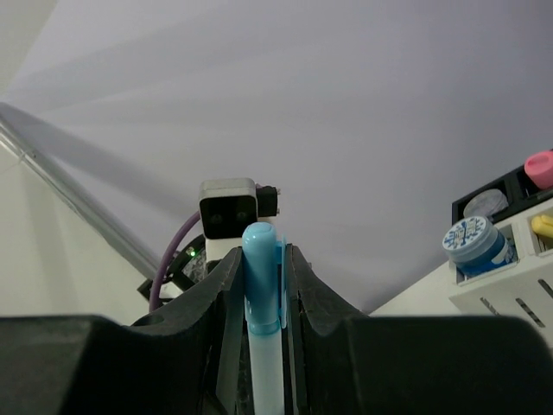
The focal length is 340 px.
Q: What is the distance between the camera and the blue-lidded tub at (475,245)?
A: around 0.390 m
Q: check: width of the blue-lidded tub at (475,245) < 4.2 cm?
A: nope
